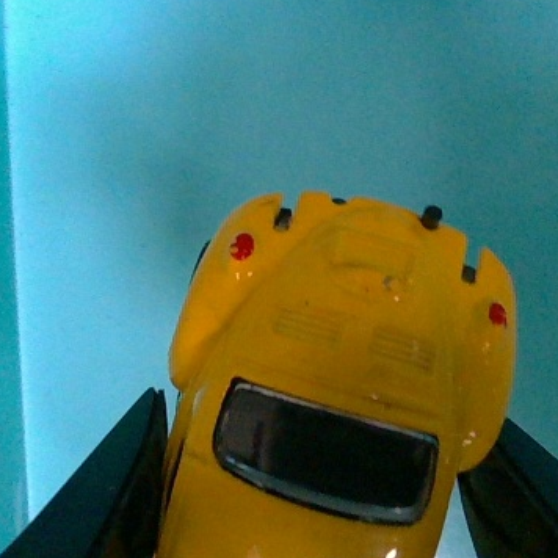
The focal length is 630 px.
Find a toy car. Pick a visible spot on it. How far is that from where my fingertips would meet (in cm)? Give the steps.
Where the fingertips would meet: pixel (296, 393), depth ≈ 10.2 cm
Toy car: pixel (344, 353), depth ≈ 7.2 cm
Ahead = object depth − fingertip depth = 7.2 − 10.2 = -3.0 cm
Right of the fingertips ≈ 0.3 cm
Down from the fingertips ≈ -1.1 cm
Distance = √(ahead² + right² + down²) = √((-3.0)² + 0.3² + (-1.1)²) = 3.2 cm
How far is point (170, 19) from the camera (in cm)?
17.4
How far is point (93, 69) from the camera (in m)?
0.180
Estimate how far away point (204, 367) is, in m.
0.078
